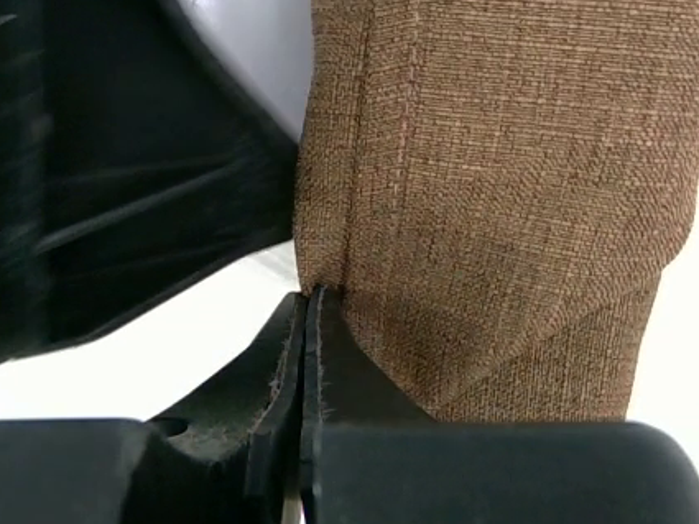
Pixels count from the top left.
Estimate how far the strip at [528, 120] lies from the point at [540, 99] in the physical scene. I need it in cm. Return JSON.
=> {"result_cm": 0.5}
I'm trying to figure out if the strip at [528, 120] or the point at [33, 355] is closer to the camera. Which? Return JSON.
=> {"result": "point at [33, 355]"}
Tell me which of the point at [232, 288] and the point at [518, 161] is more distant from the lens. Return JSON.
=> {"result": "point at [232, 288]"}
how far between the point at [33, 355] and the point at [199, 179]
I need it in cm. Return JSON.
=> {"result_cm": 4.2}
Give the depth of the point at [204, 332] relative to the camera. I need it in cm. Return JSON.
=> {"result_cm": 19.8}
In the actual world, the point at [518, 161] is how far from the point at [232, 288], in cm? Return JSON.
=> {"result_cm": 9.3}
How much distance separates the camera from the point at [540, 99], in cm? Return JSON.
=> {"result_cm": 13.0}
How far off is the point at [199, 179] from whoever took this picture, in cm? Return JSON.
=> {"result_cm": 12.3}
